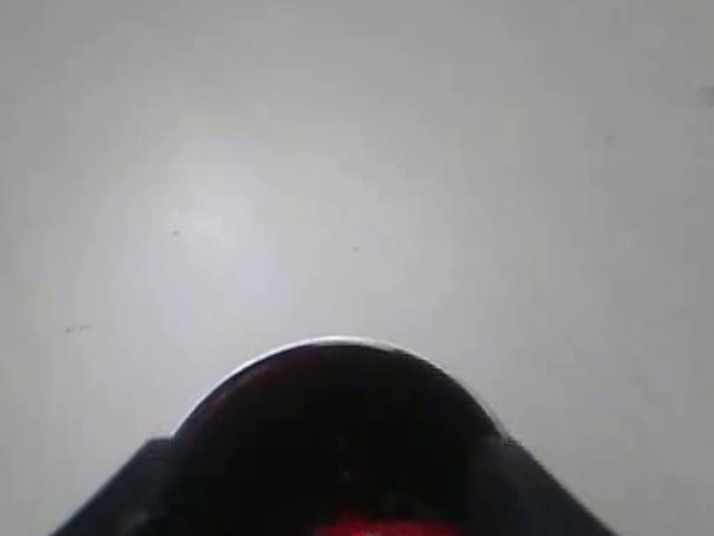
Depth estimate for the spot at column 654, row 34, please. Looks like 11.1 in.
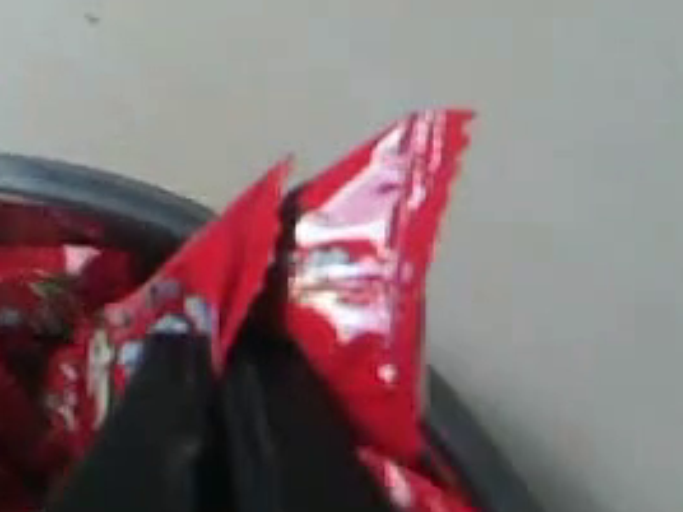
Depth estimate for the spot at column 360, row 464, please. Looks like 3.7 in.
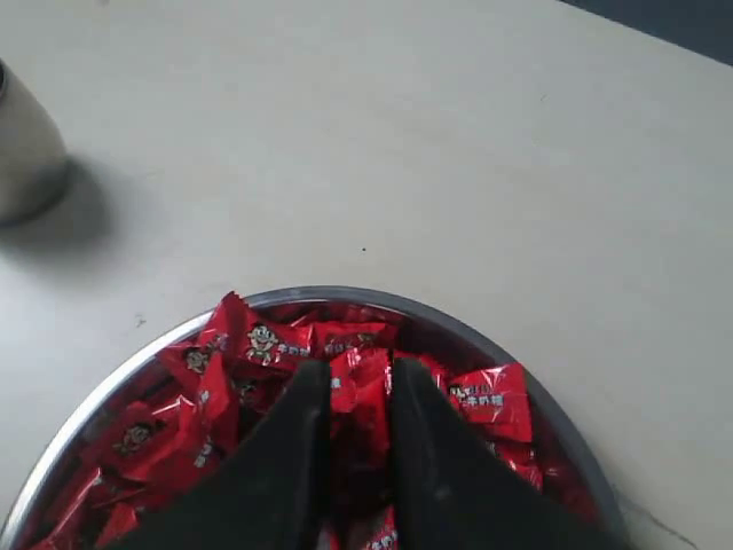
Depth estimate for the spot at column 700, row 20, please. Looks like 15.1 in.
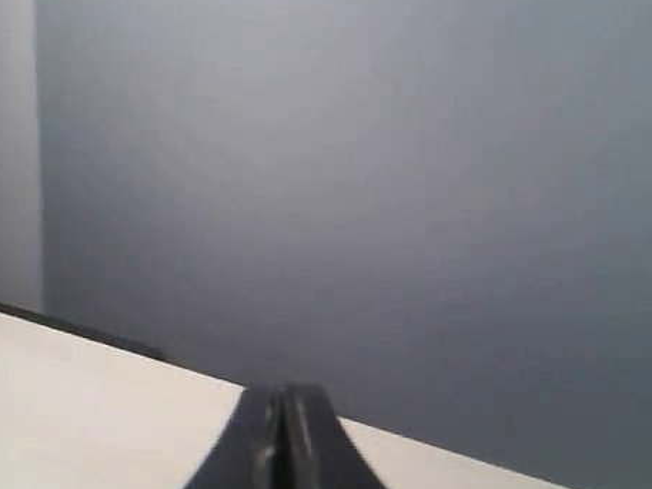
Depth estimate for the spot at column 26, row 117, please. Looks like 46.4 in.
